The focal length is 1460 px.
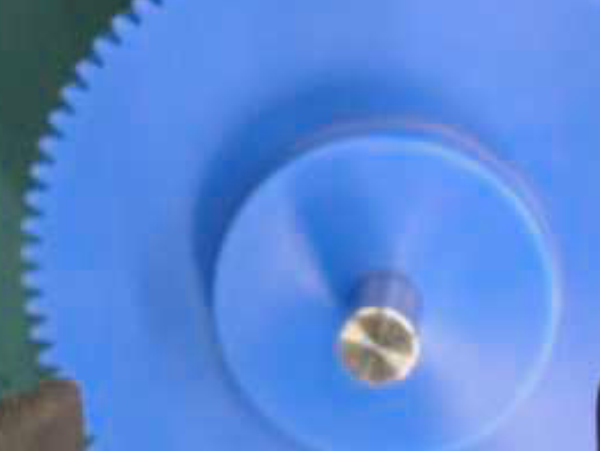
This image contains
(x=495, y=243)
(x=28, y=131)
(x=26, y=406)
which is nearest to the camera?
(x=26, y=406)

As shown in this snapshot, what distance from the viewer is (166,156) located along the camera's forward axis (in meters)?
0.192

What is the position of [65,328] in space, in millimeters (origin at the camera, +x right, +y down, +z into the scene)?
(-32, 14, 201)

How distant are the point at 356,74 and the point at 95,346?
52 mm

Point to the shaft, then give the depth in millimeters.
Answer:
[379, 346], 173 millimeters

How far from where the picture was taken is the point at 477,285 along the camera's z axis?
0.181 meters

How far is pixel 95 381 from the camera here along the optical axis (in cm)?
20.1

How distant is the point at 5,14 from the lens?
28.9cm

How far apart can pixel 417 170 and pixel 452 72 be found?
0.016m

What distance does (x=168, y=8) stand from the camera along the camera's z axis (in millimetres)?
187

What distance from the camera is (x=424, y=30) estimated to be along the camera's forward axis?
185 millimetres

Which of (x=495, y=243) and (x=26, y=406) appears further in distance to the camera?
(x=495, y=243)

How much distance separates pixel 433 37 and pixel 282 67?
0.064ft

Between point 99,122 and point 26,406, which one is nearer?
point 26,406

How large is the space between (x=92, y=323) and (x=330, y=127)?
4.3 cm

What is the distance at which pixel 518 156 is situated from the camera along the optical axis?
18.8 centimetres

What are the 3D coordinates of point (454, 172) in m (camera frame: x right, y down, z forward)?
(0.019, -0.006, 0.177)

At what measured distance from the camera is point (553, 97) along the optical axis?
18.7cm
